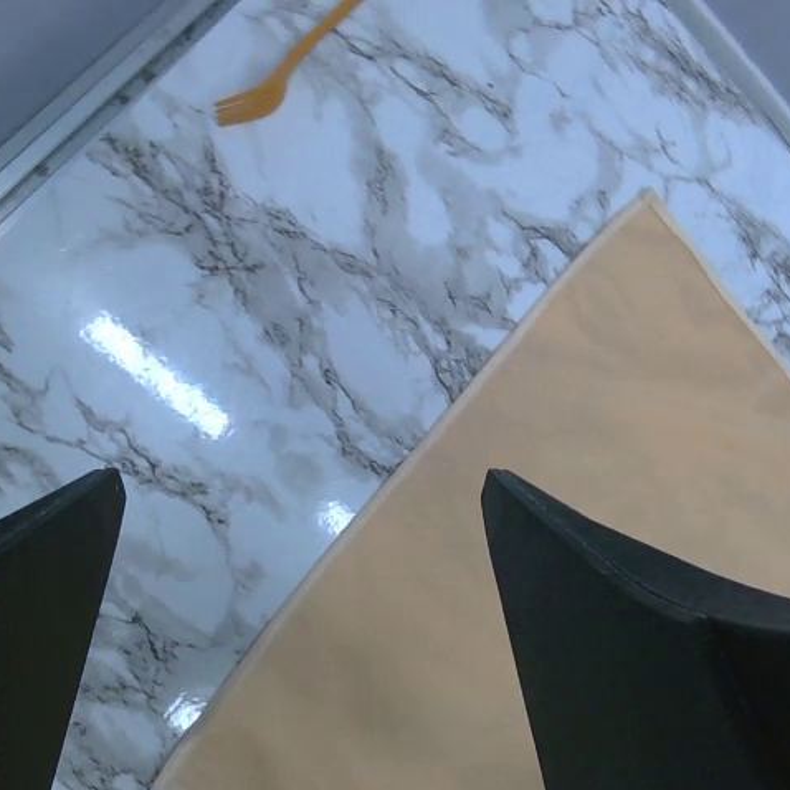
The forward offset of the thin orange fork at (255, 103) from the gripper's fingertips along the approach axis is 287 millimetres.
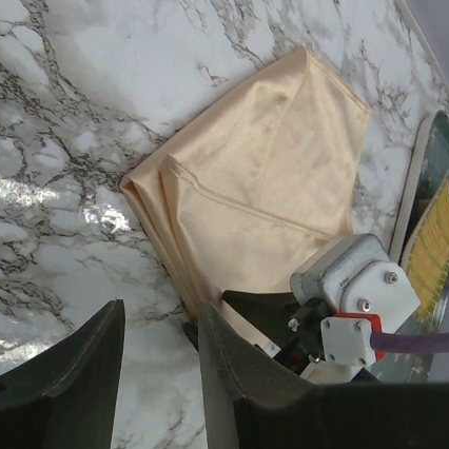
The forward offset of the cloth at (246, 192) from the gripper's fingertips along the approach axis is 191 millimetres.
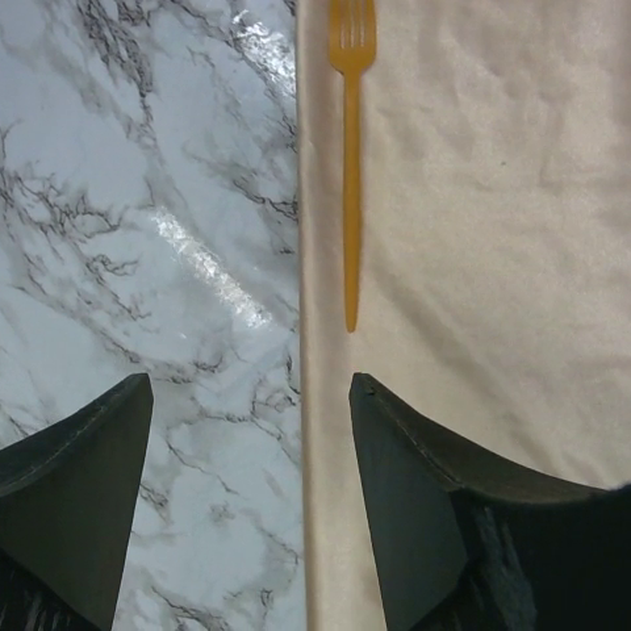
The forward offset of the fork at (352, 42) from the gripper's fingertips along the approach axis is 185 millimetres.
